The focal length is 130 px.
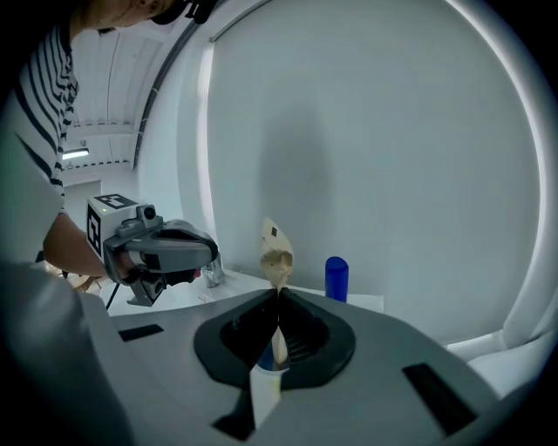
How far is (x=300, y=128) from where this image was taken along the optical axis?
1.148 feet

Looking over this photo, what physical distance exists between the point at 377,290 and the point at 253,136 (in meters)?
0.680

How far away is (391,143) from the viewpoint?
0.246 metres

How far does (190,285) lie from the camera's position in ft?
1.362

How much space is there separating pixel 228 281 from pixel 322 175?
1.435ft

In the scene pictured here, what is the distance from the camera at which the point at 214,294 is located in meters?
0.364

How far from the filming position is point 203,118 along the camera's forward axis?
54.9cm

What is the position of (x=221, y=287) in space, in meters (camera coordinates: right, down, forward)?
(-0.190, 0.212, 0.383)

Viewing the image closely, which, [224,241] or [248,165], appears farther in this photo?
[224,241]

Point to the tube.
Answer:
[276,252]

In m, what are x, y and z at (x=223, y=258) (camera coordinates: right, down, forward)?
(-0.304, 0.196, 0.662)

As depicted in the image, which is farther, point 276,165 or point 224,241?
point 224,241

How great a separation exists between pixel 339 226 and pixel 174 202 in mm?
724

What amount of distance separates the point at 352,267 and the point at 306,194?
0.265 meters

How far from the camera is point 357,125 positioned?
10.80 inches

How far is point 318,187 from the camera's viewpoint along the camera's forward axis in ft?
1.200

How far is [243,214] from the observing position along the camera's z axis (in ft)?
1.736
